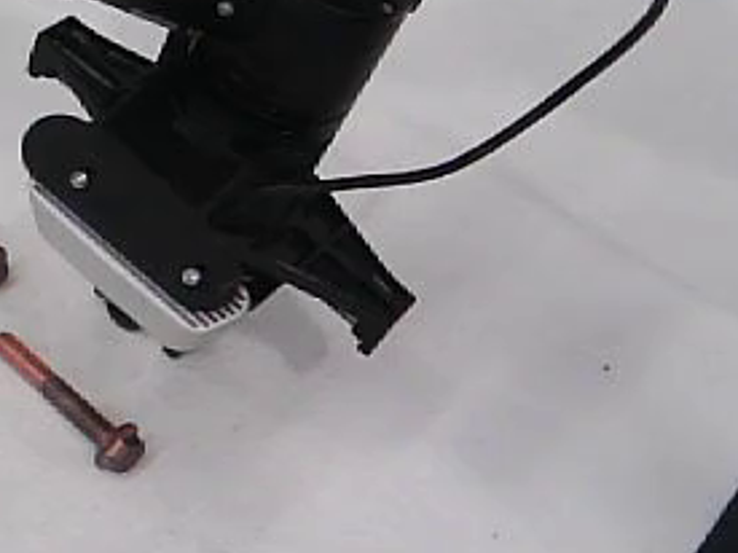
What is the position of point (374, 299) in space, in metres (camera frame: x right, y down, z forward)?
(0.002, 0.008, 0.470)

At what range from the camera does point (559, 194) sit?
1.986 feet

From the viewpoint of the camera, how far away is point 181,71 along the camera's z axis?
404 millimetres

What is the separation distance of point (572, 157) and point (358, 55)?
0.808ft

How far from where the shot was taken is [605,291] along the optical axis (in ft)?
1.895

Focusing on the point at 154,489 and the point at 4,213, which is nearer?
the point at 154,489

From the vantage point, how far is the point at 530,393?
533 mm

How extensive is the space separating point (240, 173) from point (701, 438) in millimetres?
238

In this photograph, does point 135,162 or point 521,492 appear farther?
point 521,492

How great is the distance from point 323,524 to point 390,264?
0.421 ft

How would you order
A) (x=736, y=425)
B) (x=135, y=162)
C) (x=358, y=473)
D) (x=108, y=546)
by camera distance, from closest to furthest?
(x=135, y=162) < (x=108, y=546) < (x=358, y=473) < (x=736, y=425)

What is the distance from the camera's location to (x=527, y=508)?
0.499 m

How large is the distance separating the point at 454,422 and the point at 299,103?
0.541 ft

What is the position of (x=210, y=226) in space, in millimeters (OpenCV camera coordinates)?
(-47, -15, 389)

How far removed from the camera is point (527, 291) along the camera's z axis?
0.566 metres

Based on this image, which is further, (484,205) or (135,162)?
(484,205)

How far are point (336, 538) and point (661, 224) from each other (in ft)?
0.754

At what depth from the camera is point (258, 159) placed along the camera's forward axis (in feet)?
1.342

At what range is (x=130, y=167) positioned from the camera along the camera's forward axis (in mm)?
388

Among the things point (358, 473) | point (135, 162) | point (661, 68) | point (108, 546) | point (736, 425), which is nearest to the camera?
point (135, 162)

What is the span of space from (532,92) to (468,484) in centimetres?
22.2

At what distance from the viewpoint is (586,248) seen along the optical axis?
0.590 meters

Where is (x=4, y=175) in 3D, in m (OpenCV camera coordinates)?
(-0.149, -0.042, 0.531)
